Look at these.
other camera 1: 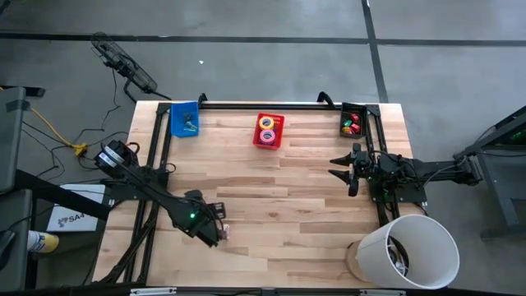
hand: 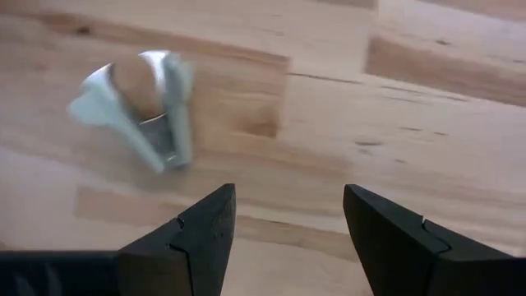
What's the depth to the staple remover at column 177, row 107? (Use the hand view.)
14.0 centimeters.

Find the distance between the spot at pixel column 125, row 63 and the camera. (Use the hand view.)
14.4 centimeters.

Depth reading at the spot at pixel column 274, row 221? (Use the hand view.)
16.2 centimeters.

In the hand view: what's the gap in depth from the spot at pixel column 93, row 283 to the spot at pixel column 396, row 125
12.3 centimeters.

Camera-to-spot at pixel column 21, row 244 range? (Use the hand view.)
15.2 centimeters.

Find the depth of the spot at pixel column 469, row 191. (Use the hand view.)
16.9 centimeters.

